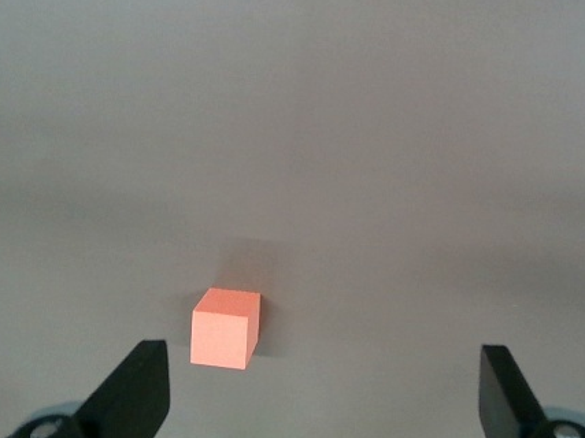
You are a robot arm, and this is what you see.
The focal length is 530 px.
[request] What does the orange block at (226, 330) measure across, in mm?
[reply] about 75 mm
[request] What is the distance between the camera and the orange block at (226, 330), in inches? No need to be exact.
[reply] about 22 in
